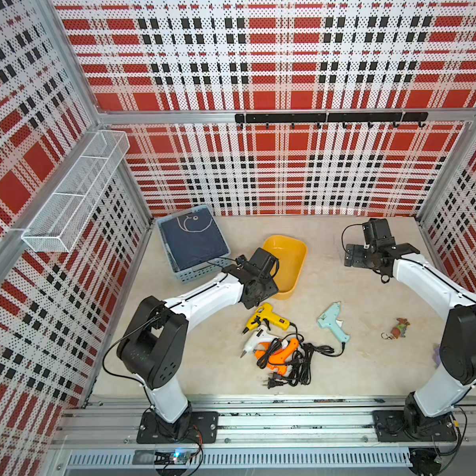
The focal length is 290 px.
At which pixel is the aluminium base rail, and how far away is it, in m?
(254, 433), 0.742 m
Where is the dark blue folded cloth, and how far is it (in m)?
(192, 238), 1.082 m
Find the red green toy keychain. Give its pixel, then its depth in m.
(399, 331), 0.904 m
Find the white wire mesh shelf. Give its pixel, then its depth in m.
(57, 227), 0.695 m
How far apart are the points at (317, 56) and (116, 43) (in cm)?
54.1
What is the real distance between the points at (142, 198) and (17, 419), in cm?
80.8
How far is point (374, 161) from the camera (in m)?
1.08
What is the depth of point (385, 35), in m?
0.77
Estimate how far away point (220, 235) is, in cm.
107.5
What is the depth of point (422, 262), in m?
0.61
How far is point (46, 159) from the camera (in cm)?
73.5
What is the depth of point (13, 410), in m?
0.63
